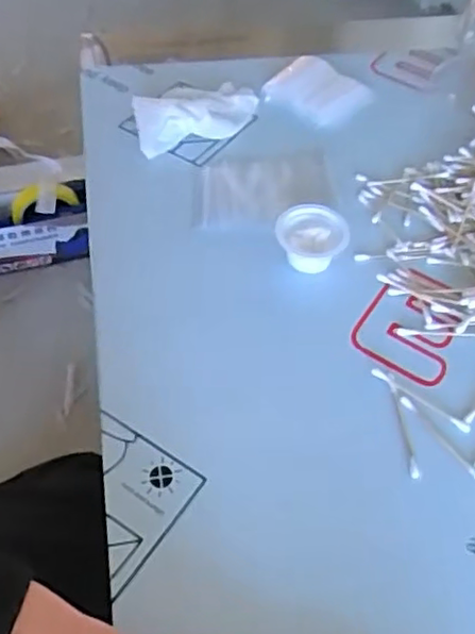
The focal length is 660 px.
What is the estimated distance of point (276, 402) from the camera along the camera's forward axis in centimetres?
42.7

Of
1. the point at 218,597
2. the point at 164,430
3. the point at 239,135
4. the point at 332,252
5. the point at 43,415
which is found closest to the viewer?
the point at 218,597

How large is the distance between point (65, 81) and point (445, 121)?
0.929 m

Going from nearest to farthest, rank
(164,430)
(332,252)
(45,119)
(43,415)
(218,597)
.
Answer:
1. (218,597)
2. (164,430)
3. (332,252)
4. (43,415)
5. (45,119)

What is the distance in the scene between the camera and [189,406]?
1.407 feet

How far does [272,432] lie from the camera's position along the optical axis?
41.5cm

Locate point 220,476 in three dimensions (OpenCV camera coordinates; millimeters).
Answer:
(-10, 96, 404)

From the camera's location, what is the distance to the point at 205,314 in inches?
18.63

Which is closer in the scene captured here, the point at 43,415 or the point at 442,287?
the point at 442,287

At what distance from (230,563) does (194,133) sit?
35.9cm

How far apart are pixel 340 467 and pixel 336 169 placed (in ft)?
0.888

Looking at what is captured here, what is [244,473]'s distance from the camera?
40.4cm

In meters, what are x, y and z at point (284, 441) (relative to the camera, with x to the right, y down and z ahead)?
(0.029, 0.077, 0.412)

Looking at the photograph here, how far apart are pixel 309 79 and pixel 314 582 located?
1.477 feet

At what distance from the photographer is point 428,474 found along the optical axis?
406 mm

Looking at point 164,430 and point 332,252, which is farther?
point 332,252

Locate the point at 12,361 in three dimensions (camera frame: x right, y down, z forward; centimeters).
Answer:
(-32.9, 6.4, 98.7)

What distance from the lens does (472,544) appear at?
38.2 cm

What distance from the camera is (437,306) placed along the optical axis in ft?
1.567

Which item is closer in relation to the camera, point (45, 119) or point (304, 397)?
point (304, 397)

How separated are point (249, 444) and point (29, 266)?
0.761m

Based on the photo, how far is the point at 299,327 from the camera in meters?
0.458

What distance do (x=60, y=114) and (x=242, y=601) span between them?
1193 millimetres
